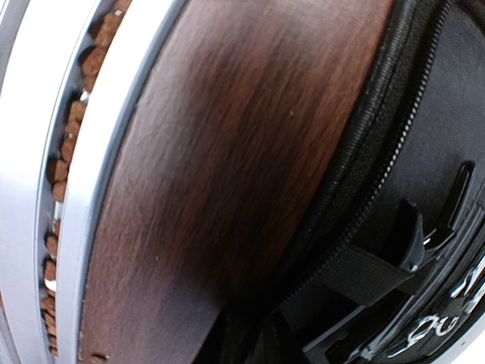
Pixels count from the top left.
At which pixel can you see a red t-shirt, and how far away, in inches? red t-shirt not visible
